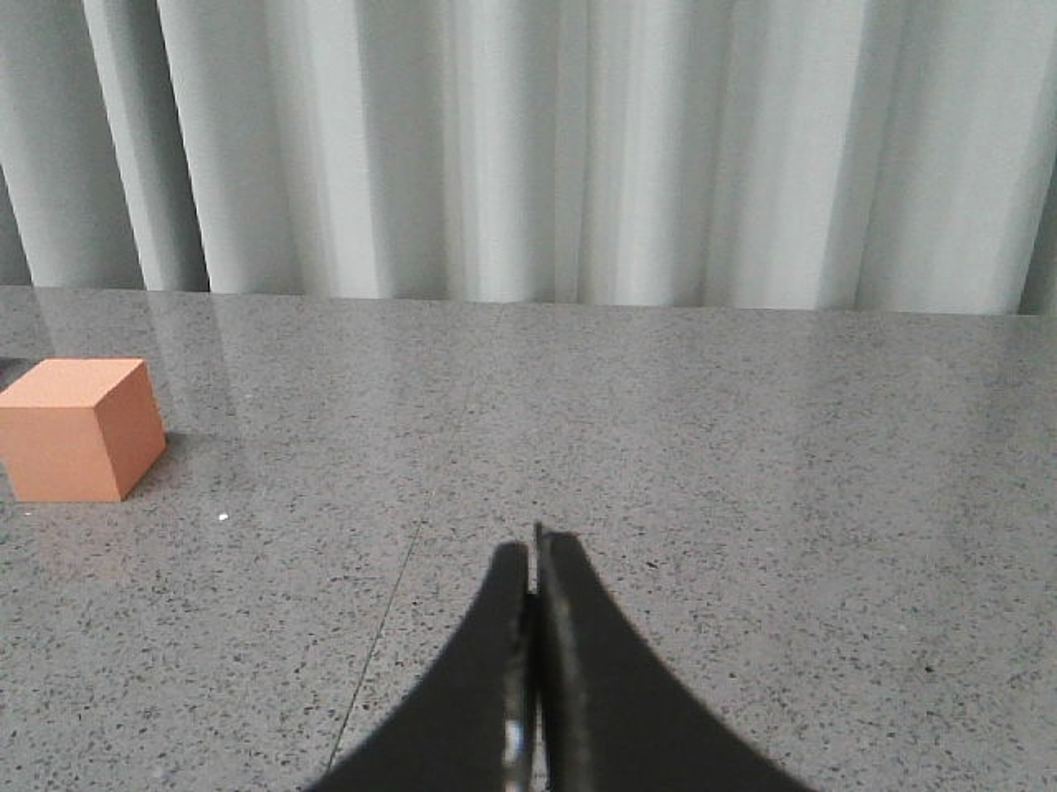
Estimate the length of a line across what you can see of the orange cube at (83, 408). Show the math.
Real span ≈ 8.2 cm
Opposite edges: (83, 358), (83, 500)
Span in the image = 500 - 358 = 142 px
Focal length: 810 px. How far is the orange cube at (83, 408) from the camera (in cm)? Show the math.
Depth = focal length · real span / span in the image = 810 · 8.2 / 142 = 46.8 cm
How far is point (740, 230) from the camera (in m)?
0.712
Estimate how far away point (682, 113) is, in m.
0.653
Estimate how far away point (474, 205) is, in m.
0.717
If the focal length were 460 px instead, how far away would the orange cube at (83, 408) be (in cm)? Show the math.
Depth = focal length · real span / span in the image = 460 · 8.2 / 142 = 26.6 cm
